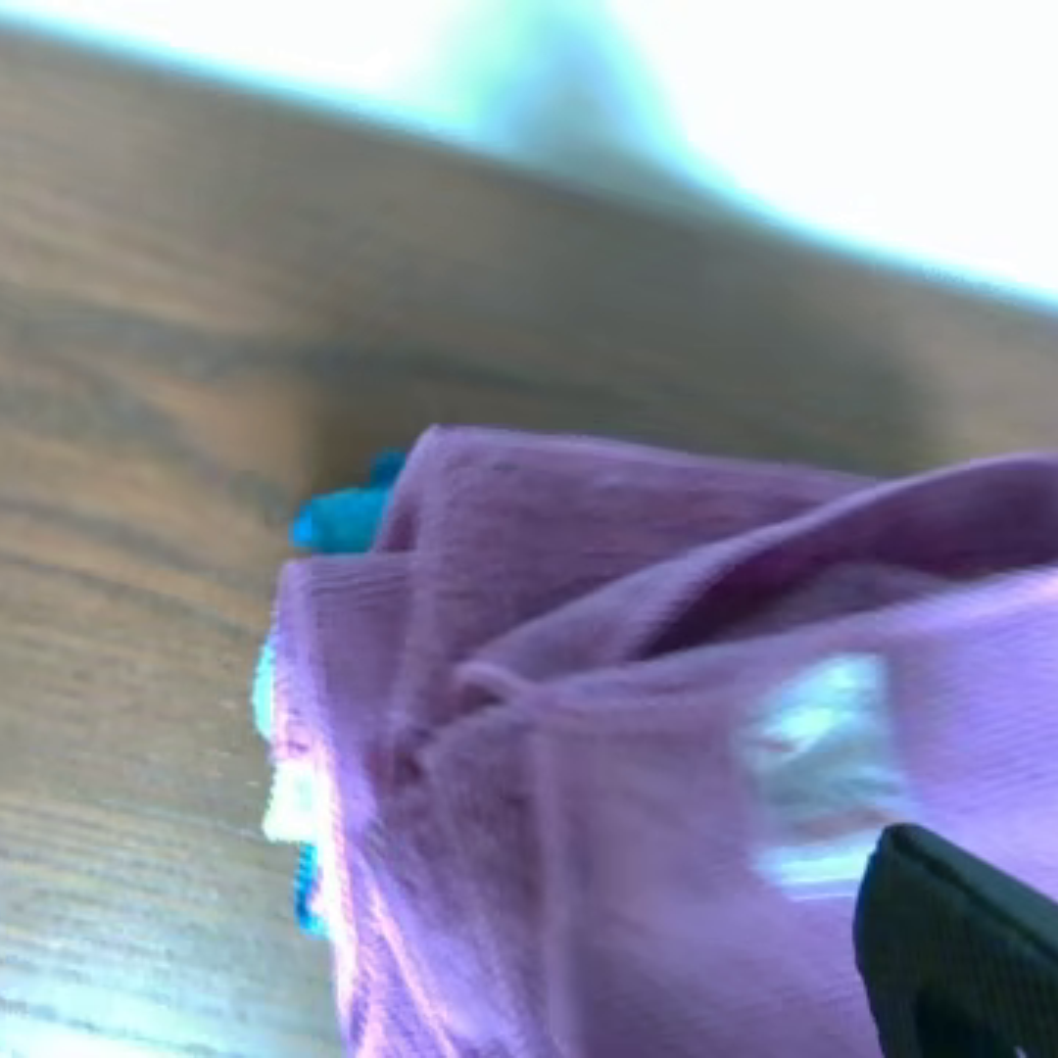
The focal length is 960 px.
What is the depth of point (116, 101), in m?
0.289
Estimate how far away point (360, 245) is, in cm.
28.9
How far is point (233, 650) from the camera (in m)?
0.262
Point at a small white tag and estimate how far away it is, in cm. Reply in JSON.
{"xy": [821, 730], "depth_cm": 14.3}
